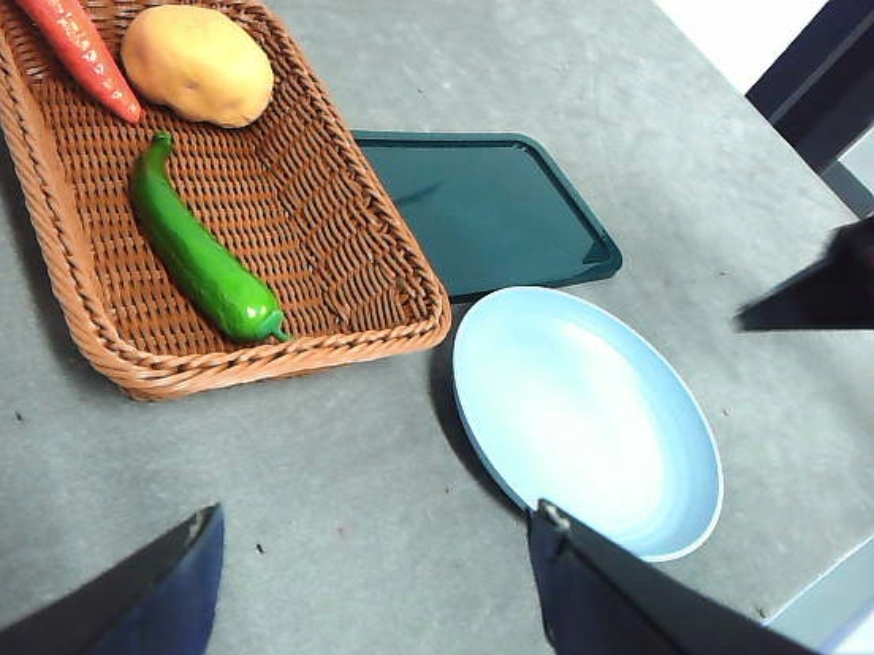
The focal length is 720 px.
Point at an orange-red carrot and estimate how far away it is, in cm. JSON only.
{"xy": [78, 48], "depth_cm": 39.7}
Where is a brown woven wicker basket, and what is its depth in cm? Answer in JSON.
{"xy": [382, 261], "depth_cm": 41.1}
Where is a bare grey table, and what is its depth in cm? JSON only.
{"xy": [334, 601], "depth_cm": 33.3}
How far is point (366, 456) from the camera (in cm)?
38.7
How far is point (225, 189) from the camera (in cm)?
44.3
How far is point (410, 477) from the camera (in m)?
0.392
